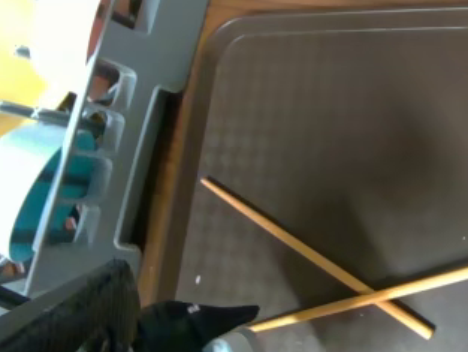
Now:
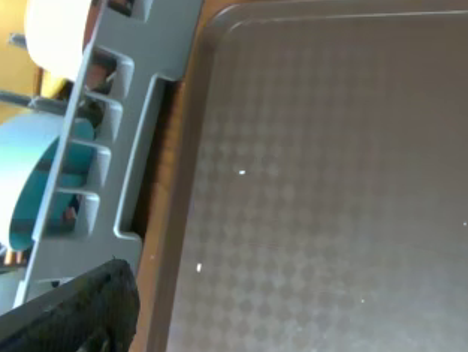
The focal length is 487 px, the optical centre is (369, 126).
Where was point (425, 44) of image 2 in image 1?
[425, 59]
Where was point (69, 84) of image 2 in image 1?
[72, 95]
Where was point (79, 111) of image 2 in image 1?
[82, 122]
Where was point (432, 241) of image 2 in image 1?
[431, 256]
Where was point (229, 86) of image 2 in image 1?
[230, 98]
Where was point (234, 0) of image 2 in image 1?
[236, 14]
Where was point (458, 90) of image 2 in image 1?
[457, 105]
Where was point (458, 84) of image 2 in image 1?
[457, 99]
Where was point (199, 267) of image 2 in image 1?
[198, 279]
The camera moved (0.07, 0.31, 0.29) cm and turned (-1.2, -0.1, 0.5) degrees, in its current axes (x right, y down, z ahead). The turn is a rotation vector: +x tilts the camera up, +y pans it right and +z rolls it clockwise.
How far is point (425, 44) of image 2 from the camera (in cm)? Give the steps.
Match in image 1: (425, 59)
Lens distortion: small
Without the rotation = (425, 59) rotated by (1.2, 0.1, -0.5) degrees = (425, 48)
Parallax in y = 48 − 44 = 4 px, too small to triangulate
Depth by eye ≈ 39.1 cm
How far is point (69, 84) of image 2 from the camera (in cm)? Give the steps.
Match in image 1: (72, 95)
Lens distortion: small
Without the rotation = (72, 95) rotated by (1.2, 0.1, -0.5) degrees = (72, 87)
Parallax in x = 72 − 69 = 3 px, too small to triangulate
Depth by eye ≈ 44.3 cm
